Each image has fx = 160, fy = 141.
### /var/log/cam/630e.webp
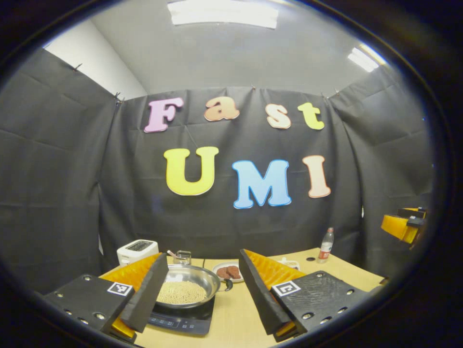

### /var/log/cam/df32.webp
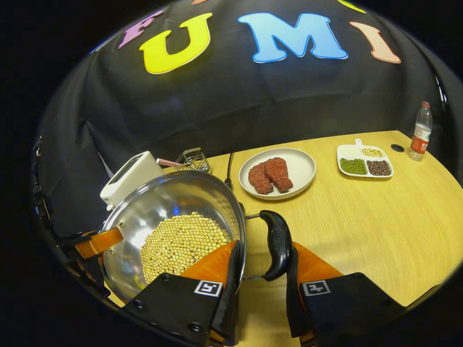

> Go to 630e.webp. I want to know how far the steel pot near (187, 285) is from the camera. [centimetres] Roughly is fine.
That's 45 centimetres.
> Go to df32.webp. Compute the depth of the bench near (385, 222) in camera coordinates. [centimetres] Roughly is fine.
Close to 18 centimetres.
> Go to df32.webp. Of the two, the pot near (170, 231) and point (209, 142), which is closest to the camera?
Should be the pot near (170, 231).
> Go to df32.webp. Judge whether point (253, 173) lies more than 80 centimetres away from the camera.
Nope.
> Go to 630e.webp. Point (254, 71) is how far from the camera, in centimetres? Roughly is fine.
Looks like 192 centimetres.
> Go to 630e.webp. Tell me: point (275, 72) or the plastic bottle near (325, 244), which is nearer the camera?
The plastic bottle near (325, 244) is closest.
